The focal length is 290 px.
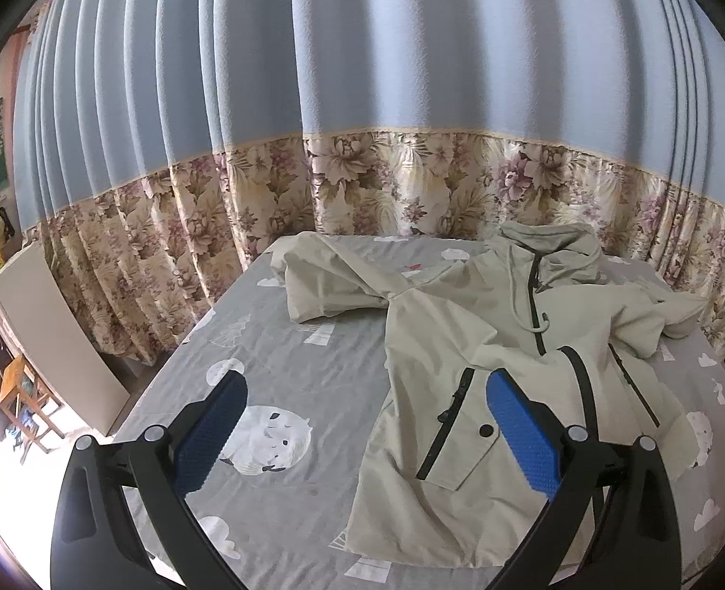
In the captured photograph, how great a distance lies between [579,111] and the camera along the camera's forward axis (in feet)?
1.43

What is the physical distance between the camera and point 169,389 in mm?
330

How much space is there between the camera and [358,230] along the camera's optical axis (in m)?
0.75

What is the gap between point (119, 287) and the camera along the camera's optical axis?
39.93 inches

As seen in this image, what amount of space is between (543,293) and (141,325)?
62.23 inches

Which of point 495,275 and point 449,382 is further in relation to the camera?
point 495,275

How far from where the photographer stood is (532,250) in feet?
1.59

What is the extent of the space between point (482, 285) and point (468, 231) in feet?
1.18

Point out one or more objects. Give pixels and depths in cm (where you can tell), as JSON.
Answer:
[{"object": "wooden stool", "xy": [24, 405]}, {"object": "grey cartoon-print sheet", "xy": [279, 367], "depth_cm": 36.5}, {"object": "beige hooded jacket", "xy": [464, 348], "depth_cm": 32.4}, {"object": "pale board", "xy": [48, 334]}]

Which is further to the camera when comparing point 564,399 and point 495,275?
point 495,275

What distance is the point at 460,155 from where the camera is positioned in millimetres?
613

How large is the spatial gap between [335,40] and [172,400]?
0.72m

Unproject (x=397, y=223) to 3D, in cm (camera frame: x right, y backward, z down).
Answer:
(8.2, -67.2, -16.9)

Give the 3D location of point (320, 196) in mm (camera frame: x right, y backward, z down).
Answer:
(-96, -645, -227)

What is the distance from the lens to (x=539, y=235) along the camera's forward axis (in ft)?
1.57

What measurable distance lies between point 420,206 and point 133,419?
0.66m

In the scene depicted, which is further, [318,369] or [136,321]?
[136,321]

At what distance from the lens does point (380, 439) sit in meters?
0.26
